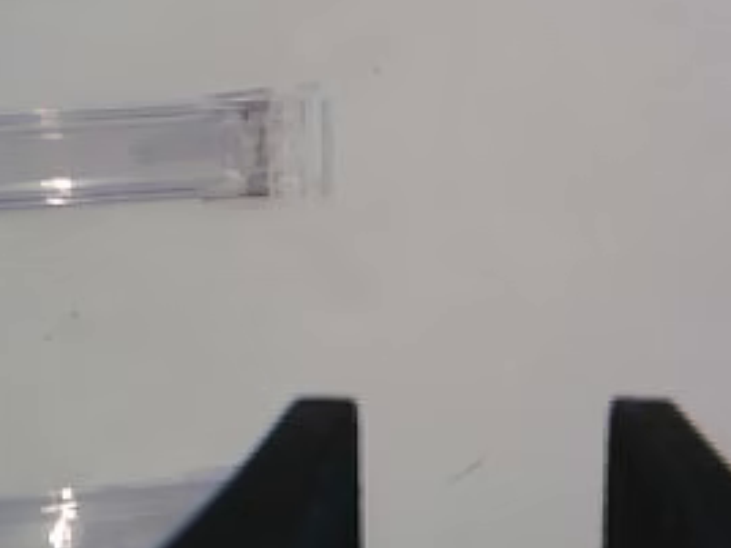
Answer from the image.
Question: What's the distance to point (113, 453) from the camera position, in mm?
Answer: 319 millimeters

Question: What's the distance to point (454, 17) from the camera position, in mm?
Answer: 395 millimeters

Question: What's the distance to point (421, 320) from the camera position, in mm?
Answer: 336 millimeters

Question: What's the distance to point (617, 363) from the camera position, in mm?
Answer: 327 millimeters

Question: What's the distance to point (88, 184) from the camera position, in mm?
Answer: 363 millimeters

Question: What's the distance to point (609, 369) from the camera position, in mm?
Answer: 326 millimeters

